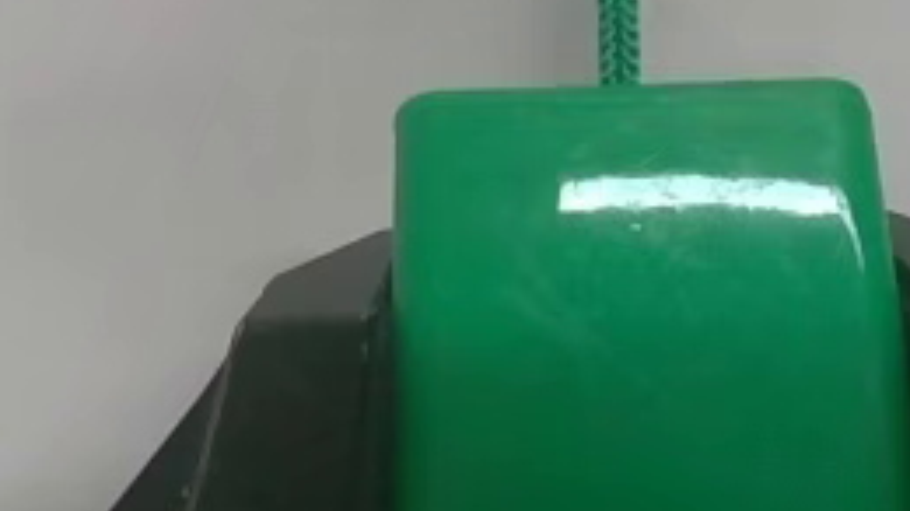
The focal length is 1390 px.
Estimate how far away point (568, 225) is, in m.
0.078
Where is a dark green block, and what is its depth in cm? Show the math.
Pixel: (656, 355)
Edge pixels: (399, 385), (903, 372)
Apparent span = √((903 - 399)² + (385 - 372)²) = 504 px
Physical span ≈ 2.7 cm
Depth = focal length × physical span / apparent span = 1390 × 2.7 / 504 = 7.4 cm
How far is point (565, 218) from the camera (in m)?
0.078
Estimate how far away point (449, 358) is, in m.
0.075
